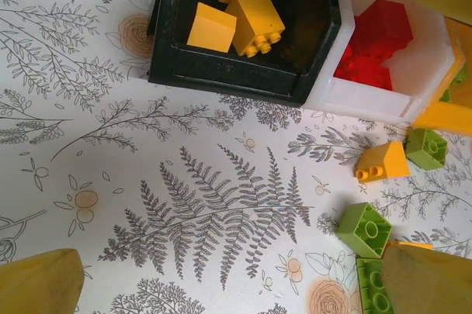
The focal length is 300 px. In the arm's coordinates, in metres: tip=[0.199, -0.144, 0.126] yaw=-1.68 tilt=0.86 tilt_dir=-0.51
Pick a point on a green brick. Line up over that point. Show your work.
Green brick: pixel (366, 229)
Spot straight below the gripper: (157, 255)
Error right in the picture: about 0.157 m
Error up in the picture: about 0.016 m
Picture right, in the arm's axes = (cos(yaw), sin(yaw)) = (cos(-1.68), sin(-1.68)) = (-0.109, -0.994)
Picture up, in the arm's axes = (-sin(yaw), cos(yaw)) = (0.994, -0.109)
Move = error right * picture right + error up * picture up = 0.157 * (-0.109, -0.994) + 0.016 * (0.994, -0.109) = (-0.001, -0.158) m
Target = tip + move = (0.199, -0.144) + (-0.001, -0.158) = (0.198, -0.302) m
Distance to move = sqrt((-0.001)^2 + (-0.158)^2) = 0.158 m
Lined up before moving (within 0.02 m)? 0.158 >= 0.02, so no
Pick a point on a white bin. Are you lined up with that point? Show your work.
White bin: pixel (367, 108)
Spot straight below the gripper: (157, 255)
Error right in the picture: about 0.162 m
Error up in the picture: about 0.115 m
Picture right, in the arm's axes = (cos(yaw), sin(yaw)) = (cos(-1.68), sin(-1.68)) = (-0.109, -0.994)
Picture up, in the arm's axes = (-sin(yaw), cos(yaw)) = (0.994, -0.109)
Move = error right * picture right + error up * picture up = 0.162 * (-0.109, -0.994) + 0.115 * (0.994, -0.109) = (0.097, -0.174) m
Target = tip + move = (0.199, -0.144) + (0.097, -0.174) = (0.296, -0.318) m
Distance to move = sqrt(0.097^2 + (-0.174)^2) = 0.199 m
Lined up (within 0.02 m)? 0.199 >= 0.02, so no
